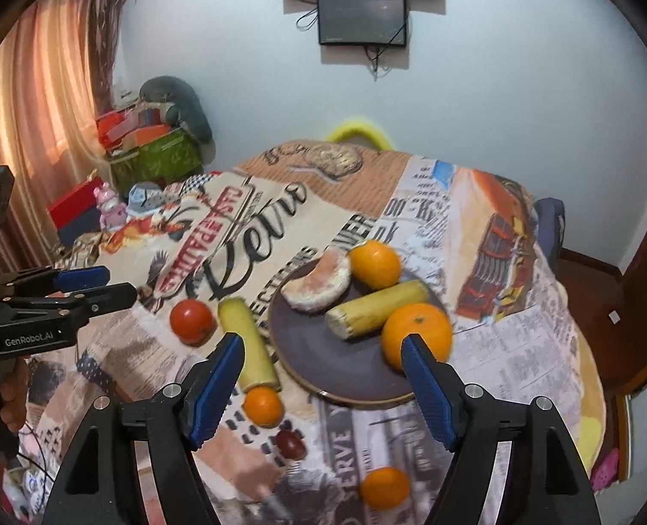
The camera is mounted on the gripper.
Query: From the camera, how far is the surface at (133, 108)?
Result: 122.2cm
Query: how far away is the surface at (434, 116) from the camera in this shot
Result: 103.5cm
Query: From the camera, how far is the surface at (117, 254)?
Result: 32.5cm
